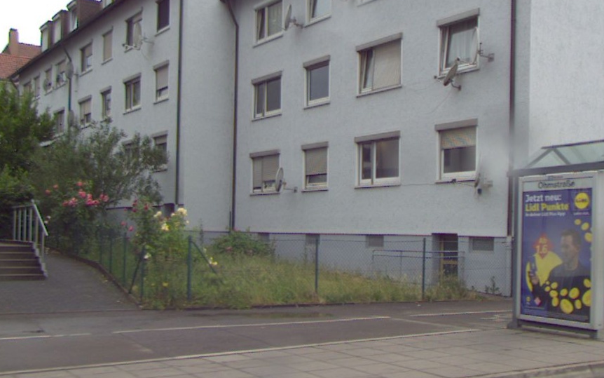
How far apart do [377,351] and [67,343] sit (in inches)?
144

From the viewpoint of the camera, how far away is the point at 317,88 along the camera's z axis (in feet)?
81.0

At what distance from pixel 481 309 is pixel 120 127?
54.9 ft

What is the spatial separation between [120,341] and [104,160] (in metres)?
15.4

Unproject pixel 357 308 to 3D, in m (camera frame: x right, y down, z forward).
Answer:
(1.01, 2.09, 12.48)

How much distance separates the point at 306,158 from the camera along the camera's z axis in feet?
74.7

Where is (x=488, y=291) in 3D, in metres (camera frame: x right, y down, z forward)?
(4.27, 2.27, 15.84)

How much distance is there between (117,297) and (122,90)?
62.9 feet

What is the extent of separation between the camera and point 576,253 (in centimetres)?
927

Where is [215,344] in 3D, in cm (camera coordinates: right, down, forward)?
(-104, 179, 817)

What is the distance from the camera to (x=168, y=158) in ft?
86.2

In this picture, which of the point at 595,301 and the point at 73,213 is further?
the point at 73,213

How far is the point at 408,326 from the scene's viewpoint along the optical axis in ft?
31.6

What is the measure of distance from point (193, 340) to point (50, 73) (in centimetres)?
3412

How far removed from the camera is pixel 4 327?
9668 millimetres

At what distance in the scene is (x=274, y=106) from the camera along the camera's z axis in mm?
24437

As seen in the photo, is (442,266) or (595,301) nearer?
(595,301)

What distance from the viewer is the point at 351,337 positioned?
340 inches

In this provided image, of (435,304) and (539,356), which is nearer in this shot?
(539,356)

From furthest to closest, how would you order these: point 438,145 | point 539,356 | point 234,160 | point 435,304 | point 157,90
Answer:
1. point 157,90
2. point 234,160
3. point 438,145
4. point 435,304
5. point 539,356

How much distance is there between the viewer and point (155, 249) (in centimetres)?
1264

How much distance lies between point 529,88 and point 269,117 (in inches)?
411

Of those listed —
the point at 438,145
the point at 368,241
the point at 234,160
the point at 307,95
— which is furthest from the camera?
the point at 234,160
